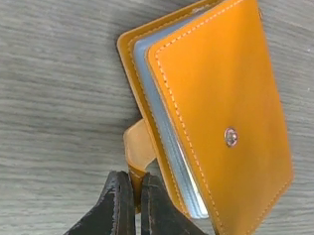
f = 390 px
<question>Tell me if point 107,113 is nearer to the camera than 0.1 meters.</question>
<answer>no</answer>
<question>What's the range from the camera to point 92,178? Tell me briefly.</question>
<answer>Point 92,178 sits about 0.182 meters away.</answer>
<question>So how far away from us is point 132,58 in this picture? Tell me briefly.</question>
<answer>It's about 0.158 meters away.</answer>
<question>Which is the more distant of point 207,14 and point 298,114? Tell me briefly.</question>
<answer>Point 298,114.</answer>
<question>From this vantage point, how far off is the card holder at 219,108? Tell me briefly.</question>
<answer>0.165 meters.</answer>
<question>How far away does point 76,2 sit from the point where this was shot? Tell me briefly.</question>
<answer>0.160 meters.</answer>
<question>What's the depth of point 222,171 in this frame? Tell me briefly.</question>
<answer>Approximately 0.168 meters.</answer>
